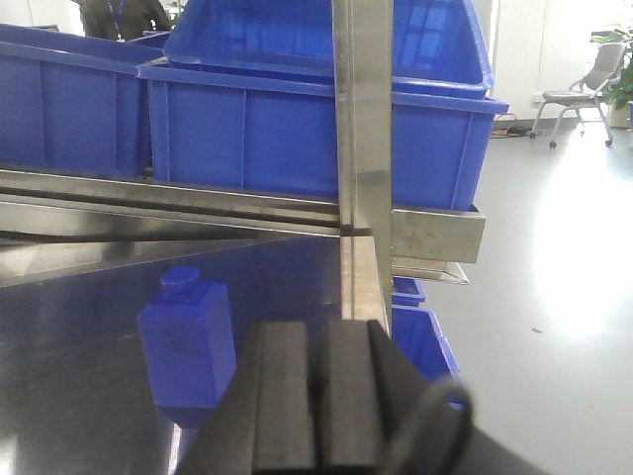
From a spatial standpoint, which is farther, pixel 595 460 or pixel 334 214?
pixel 595 460

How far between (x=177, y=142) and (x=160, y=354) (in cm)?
39.3

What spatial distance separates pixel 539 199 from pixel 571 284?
1123mm

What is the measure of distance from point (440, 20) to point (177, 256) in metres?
0.606

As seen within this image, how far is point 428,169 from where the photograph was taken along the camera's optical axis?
650 millimetres

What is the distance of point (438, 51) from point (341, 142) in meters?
0.413

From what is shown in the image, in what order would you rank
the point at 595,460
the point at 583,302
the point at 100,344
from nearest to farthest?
1. the point at 100,344
2. the point at 595,460
3. the point at 583,302

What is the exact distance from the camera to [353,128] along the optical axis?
55.9 centimetres

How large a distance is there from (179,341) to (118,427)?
0.204 feet

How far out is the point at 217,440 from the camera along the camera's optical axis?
0.076m

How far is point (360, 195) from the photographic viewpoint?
0.588 meters

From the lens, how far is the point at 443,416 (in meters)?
0.078

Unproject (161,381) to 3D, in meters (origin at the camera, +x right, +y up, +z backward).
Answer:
(-0.102, -0.107, -0.326)

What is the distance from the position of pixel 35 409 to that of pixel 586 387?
155.5cm

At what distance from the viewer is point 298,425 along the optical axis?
0.080 m

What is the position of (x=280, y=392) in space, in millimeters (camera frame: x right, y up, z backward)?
(-6, -31, -87)

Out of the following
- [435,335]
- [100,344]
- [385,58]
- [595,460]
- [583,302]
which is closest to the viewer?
[100,344]

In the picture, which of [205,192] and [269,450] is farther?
[205,192]

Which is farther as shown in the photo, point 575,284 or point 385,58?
point 575,284

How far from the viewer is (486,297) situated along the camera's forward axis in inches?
78.93

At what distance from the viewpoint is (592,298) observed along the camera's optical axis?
194.8 cm

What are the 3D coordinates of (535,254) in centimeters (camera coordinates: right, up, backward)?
(104.0, -16.6, -234.7)

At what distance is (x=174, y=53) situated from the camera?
0.621 m
